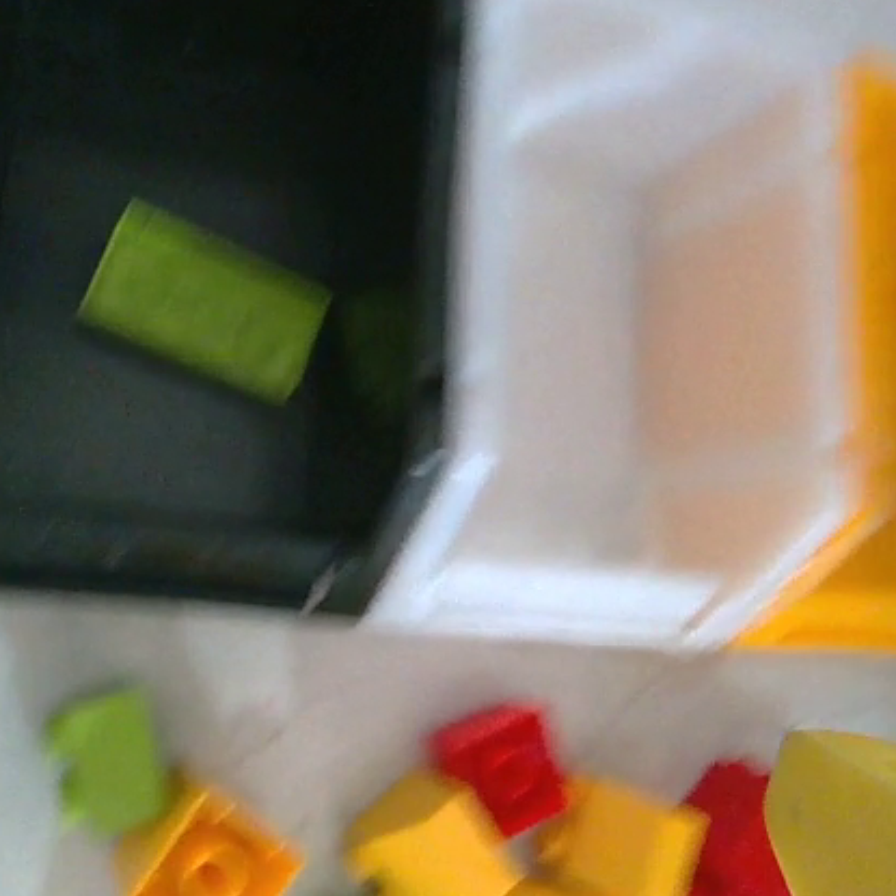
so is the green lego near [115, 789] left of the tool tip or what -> Yes.
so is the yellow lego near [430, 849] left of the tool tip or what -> No.
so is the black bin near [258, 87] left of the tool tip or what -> Yes.
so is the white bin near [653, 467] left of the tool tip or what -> No.
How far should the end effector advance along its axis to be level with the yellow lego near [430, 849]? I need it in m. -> Something like 0.093 m.
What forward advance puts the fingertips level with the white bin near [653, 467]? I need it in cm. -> Still 19.1 cm.
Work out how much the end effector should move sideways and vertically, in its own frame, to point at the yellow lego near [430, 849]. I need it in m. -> It's 0.026 m right and 0.125 m down.
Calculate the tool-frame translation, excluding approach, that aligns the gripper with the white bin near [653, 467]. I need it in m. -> The gripper should go 0.109 m right and 0.058 m down.
